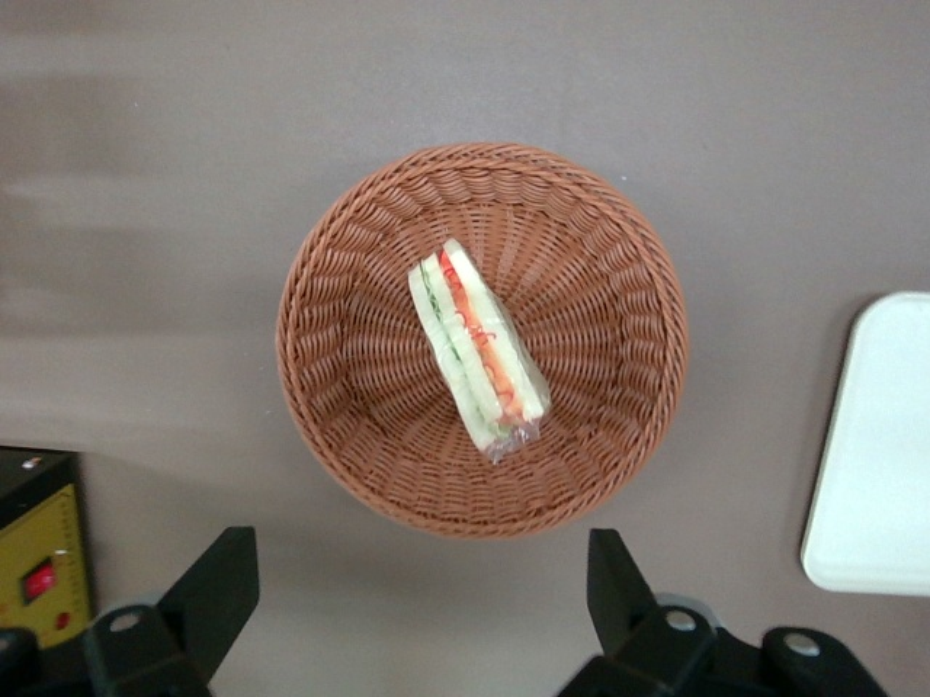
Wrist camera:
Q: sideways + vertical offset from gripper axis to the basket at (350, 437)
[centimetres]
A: Left 8.0 cm, down 5.9 cm.
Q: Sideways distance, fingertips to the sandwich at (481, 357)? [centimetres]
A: Right 2.1 cm.
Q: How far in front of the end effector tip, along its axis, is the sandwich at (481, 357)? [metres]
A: About 0.197 m.
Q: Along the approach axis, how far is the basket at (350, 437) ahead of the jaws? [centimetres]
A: About 27.7 cm.
